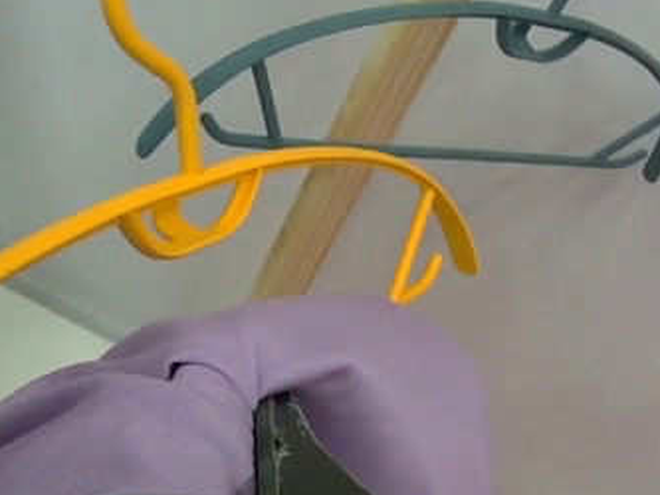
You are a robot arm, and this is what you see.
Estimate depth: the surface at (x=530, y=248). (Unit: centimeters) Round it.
The surface at (x=530, y=248) sits about 65 centimeters away.

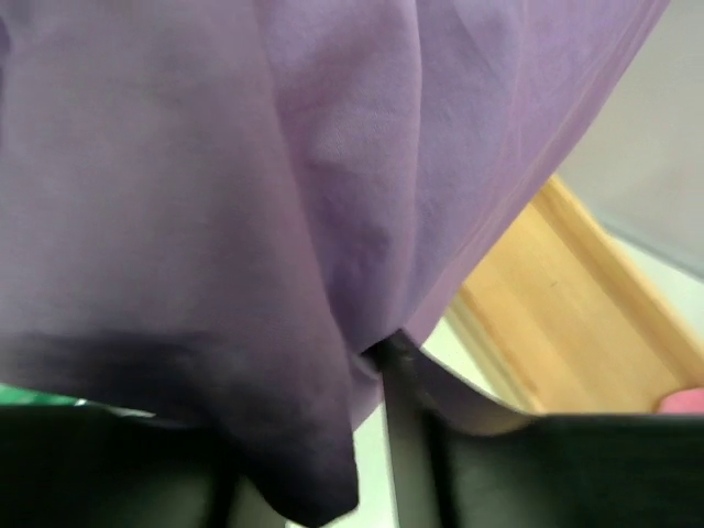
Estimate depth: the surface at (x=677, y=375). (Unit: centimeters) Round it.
The surface at (x=677, y=375) sits about 52 centimeters away.

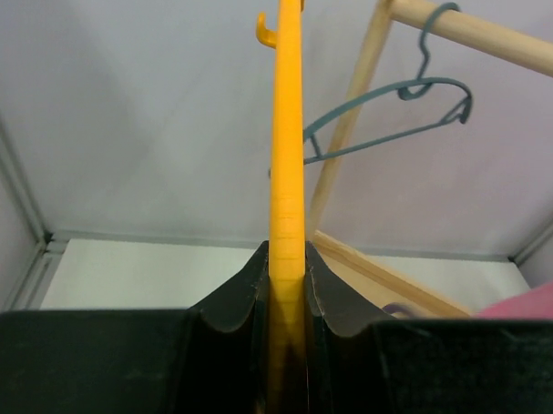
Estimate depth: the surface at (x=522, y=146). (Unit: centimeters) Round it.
The surface at (x=522, y=146) sits about 71 centimeters away.

